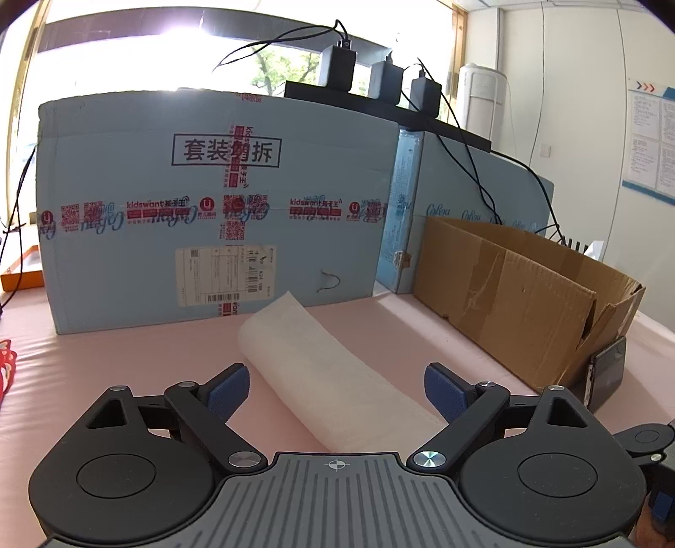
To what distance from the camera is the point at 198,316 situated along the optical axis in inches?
14.77

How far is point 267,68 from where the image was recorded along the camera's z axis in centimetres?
275.7

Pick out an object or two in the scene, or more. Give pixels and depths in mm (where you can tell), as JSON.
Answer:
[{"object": "phone", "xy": [608, 375]}, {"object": "big blue carton", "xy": [211, 211], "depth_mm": 336}, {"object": "open brown cardboard box", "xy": [527, 304], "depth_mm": 323}, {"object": "shopping bag", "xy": [321, 363]}, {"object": "pink table", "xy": [127, 363], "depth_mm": 272}]

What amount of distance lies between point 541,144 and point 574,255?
1.842 meters

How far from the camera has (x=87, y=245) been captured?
0.267m

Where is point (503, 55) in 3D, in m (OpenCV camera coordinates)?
(1.337, -1.929, 1.752)

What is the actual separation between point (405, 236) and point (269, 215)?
232mm

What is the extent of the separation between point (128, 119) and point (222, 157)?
0.402 feet

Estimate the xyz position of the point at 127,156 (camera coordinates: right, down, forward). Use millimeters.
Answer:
(-226, -146, 259)

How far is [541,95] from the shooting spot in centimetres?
160.5

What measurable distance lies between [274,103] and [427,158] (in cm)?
25.8

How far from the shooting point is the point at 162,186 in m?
0.294

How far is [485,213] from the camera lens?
0.555 m

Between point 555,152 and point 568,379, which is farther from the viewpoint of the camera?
point 555,152

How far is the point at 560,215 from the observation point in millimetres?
1716

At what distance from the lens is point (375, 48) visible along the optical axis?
297.6cm

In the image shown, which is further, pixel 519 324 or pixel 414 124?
pixel 414 124

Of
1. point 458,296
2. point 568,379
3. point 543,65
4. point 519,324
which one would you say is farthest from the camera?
point 543,65
